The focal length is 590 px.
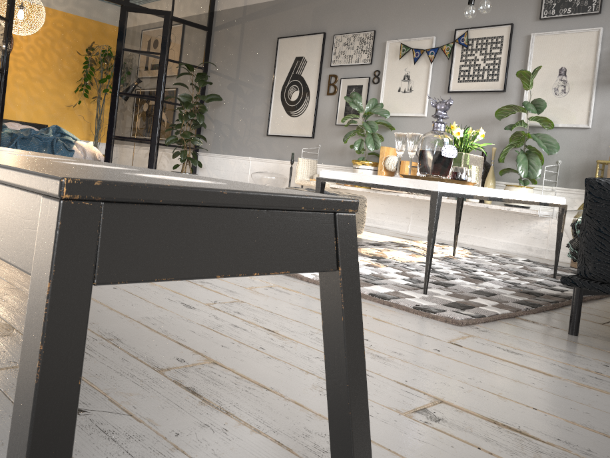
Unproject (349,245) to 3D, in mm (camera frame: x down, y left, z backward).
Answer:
(21, -56, -752)

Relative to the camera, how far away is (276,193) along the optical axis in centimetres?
66

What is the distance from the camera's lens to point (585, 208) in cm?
213

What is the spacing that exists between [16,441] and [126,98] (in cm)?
741

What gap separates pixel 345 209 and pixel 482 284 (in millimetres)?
2512

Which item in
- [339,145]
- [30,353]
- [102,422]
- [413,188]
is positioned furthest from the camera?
[339,145]

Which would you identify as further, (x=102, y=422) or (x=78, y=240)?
(x=102, y=422)

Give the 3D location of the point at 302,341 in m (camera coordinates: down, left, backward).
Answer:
(0.32, 0.01, -1.73)

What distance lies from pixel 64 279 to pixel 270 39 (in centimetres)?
731

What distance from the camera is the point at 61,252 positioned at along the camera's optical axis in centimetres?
49

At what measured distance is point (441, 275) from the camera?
3.17 metres

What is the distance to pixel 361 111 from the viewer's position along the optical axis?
5.78 metres

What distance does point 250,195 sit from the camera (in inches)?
24.7

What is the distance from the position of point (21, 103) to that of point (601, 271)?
9.16 m

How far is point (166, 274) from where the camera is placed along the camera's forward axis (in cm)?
56

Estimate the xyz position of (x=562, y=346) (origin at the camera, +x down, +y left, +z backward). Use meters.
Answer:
(0.39, -0.87, -2.02)

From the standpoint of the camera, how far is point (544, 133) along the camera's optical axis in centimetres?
493

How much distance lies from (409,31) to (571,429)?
5.21 m

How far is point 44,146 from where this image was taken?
24.4 ft

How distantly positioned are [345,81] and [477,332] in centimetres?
481

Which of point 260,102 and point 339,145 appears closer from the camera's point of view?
point 339,145

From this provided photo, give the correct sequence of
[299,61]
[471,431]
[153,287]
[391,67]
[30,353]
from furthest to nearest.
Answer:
[299,61], [391,67], [153,287], [471,431], [30,353]

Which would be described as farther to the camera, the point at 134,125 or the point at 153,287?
the point at 134,125
